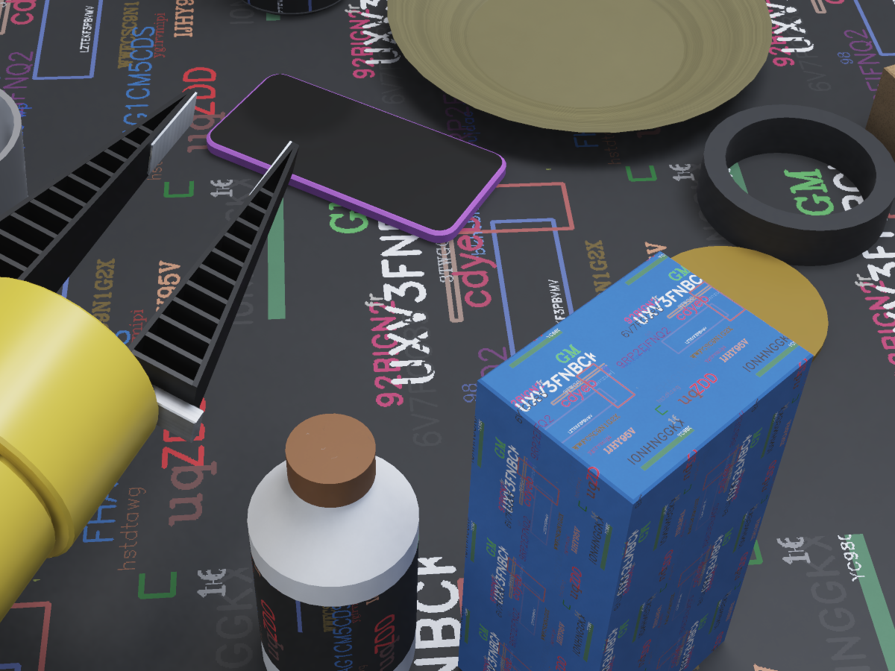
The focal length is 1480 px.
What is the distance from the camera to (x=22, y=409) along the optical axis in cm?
43.5

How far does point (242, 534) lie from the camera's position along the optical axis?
616 mm

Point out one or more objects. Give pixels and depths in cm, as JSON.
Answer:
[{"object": "phone", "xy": [360, 156], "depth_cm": 77.0}]

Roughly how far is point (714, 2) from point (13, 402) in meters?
0.558

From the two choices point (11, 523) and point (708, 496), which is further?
point (708, 496)

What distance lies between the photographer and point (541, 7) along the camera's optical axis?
2.866 feet

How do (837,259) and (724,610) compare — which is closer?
(724,610)

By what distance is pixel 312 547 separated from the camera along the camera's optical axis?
498 mm

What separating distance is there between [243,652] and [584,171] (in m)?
0.329

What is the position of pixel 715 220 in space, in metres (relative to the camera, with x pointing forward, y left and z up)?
(0.749, -0.135, 0.058)

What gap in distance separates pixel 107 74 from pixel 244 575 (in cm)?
34.5

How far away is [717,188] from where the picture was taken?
737mm

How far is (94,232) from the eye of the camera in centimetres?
52.9

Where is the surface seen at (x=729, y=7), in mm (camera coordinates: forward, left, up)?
(858, -163, 189)

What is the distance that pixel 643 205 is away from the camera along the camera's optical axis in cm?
76.3

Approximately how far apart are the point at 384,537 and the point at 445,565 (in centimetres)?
10.9

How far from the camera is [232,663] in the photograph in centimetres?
57.5

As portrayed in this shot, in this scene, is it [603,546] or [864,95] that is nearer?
[603,546]
